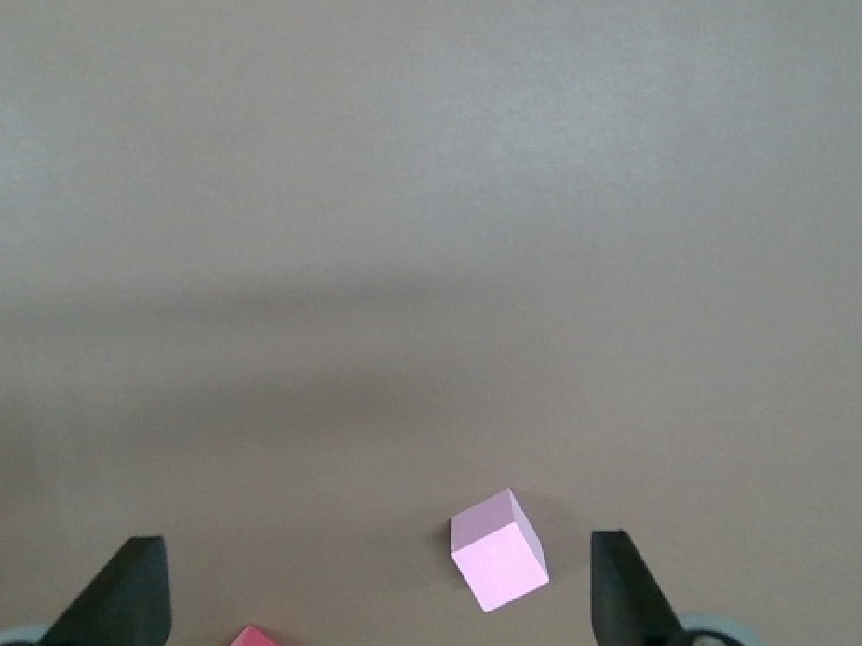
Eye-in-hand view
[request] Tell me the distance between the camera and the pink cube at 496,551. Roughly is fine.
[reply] 23 inches
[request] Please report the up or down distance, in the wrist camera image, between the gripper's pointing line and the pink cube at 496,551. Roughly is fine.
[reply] down by 8 inches
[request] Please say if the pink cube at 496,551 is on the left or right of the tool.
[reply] right
